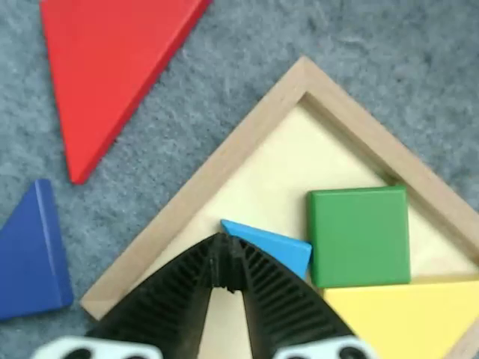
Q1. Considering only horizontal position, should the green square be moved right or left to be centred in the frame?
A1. left

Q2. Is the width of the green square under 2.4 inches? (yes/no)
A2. yes

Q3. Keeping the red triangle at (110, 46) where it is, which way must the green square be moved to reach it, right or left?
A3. left

